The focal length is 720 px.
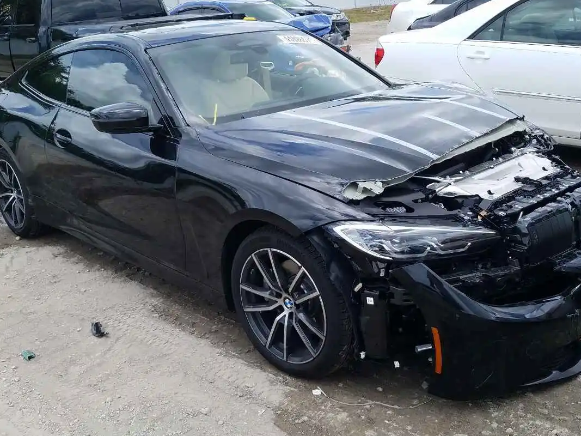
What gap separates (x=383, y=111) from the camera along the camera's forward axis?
156 inches

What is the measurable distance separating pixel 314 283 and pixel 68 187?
2.34m

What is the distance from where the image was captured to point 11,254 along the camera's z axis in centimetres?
561

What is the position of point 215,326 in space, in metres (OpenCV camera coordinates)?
(-0.44, 0.64, 4.21)

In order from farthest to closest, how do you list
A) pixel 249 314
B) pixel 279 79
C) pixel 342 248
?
pixel 279 79 → pixel 249 314 → pixel 342 248

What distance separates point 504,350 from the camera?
2.95m

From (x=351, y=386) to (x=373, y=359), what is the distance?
0.34 meters

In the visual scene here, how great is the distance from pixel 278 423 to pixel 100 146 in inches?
84.0

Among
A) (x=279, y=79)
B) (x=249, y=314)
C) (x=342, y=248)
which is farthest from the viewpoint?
(x=279, y=79)

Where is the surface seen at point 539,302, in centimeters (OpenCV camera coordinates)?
(106, 36, 300)

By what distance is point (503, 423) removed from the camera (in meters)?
3.10

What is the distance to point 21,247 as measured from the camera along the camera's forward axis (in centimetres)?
576

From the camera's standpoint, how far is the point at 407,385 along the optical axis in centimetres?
345

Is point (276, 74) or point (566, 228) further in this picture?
point (276, 74)

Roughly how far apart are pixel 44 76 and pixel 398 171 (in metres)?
3.14

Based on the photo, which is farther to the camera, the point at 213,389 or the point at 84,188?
the point at 84,188

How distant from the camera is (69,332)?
4308mm

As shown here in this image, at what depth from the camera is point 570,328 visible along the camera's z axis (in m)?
3.05

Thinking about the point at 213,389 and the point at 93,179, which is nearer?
the point at 213,389

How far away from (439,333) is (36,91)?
3718 millimetres

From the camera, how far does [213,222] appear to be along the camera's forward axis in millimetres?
3690

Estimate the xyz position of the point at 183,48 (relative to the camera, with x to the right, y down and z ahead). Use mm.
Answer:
(-641, -1021, 4360)

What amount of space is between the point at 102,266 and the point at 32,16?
6992mm
